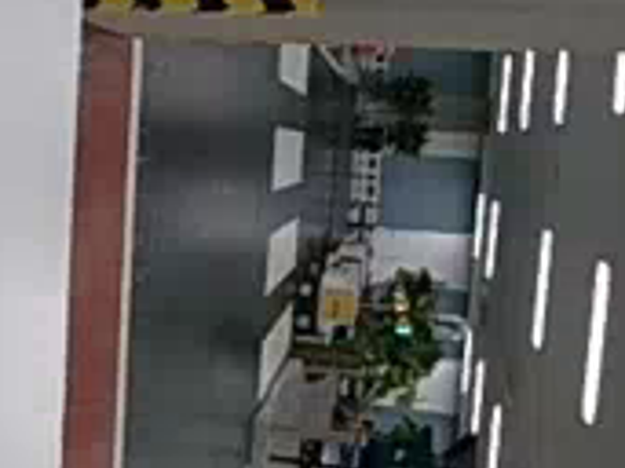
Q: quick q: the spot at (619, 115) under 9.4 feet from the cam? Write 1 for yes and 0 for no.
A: 0
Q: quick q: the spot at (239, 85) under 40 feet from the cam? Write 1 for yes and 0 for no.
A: 1
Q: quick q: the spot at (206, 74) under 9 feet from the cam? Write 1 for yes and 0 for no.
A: 0
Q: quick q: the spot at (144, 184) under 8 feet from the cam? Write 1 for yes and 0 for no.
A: 0
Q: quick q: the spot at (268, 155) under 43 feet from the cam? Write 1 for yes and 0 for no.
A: 1
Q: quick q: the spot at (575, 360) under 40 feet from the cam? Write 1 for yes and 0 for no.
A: 1
